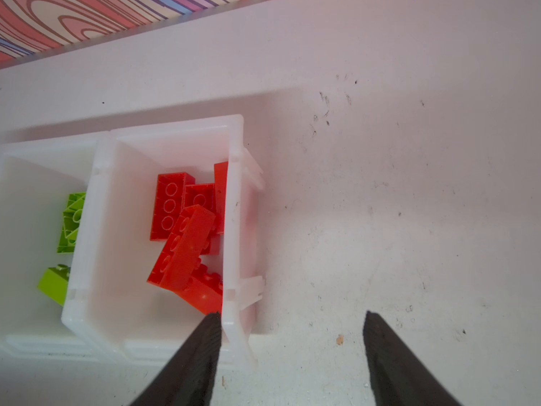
Where does the green bin @ (32, 169) sit laterally compared with the fingertips in inches? A rough figure will do. Answer in JSON. Count right as positive.
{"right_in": -10}
What's the depth of the red bin @ (234, 217) in this frame in inches? A rough figure will do. Answer in JSON.
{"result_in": 7}
How deep is the green bin @ (32, 169) relative to the fingertips, in the gripper's pointing direction in inches? A rough figure will do. Answer in JSON.
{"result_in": 7}
Whether the red bin @ (234, 217) is to the gripper's right. Answer in JSON.
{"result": false}
